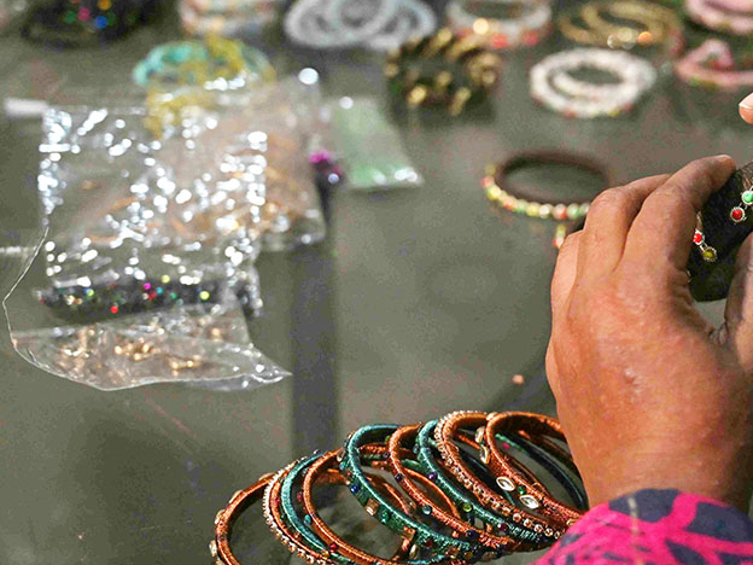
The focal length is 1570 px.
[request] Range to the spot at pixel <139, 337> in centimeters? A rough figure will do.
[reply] Approx. 69 centimeters.
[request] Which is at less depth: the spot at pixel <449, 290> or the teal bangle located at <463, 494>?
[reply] The teal bangle located at <463, 494>.
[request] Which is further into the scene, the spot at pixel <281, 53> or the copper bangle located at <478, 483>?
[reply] The spot at pixel <281, 53>.
